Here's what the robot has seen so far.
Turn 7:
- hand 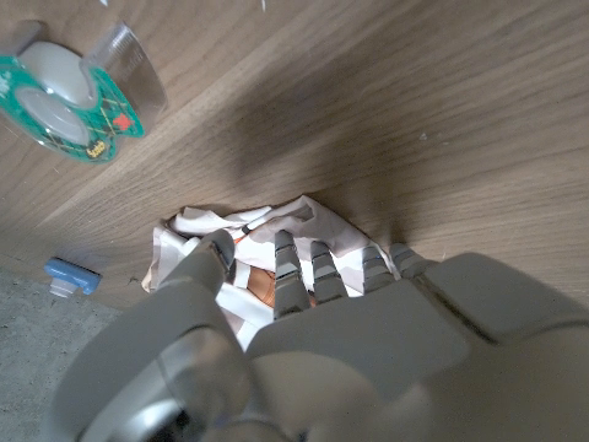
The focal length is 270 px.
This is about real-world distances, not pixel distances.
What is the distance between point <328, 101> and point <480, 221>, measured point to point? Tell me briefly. Around 11.5 centimetres, point to point.
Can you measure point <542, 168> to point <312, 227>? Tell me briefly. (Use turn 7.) ~11.5 centimetres
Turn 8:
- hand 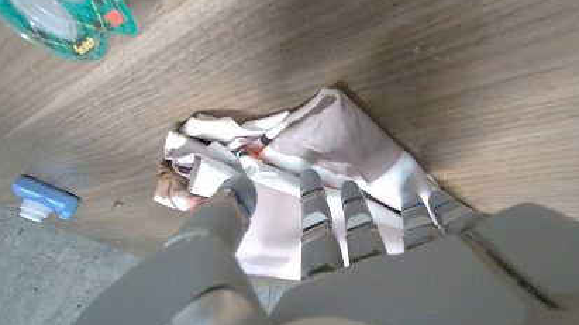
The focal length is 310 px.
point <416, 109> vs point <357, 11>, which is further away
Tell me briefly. The farther one is point <416, 109>.
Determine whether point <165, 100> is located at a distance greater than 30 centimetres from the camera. no
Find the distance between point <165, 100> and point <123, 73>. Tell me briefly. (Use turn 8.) The distance is about 2.9 centimetres.
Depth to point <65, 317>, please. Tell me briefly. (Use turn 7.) That's 76.4 centimetres.
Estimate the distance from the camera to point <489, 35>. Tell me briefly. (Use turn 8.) Somewhere near 12.7 centimetres.
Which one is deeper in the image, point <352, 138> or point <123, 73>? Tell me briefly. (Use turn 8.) That would be point <123, 73>.
